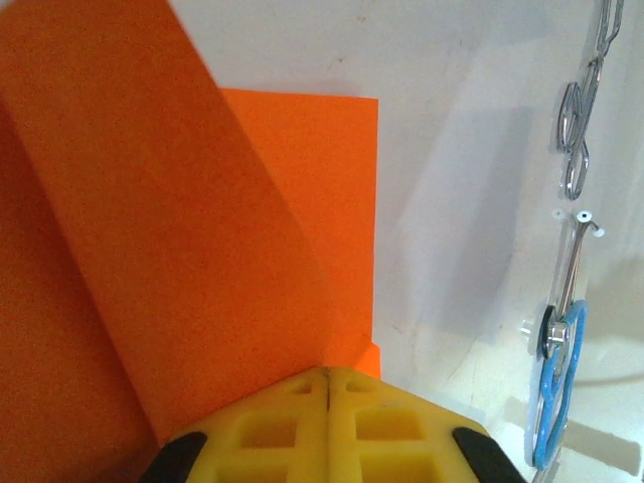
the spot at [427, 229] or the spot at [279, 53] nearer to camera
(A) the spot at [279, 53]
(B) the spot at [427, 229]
A
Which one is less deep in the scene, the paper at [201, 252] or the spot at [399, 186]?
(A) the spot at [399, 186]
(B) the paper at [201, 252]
B
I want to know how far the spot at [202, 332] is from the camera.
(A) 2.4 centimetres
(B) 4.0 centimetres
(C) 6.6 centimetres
C
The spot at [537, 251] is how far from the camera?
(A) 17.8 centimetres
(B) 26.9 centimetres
B
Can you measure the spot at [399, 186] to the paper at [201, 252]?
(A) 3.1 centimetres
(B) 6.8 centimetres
B
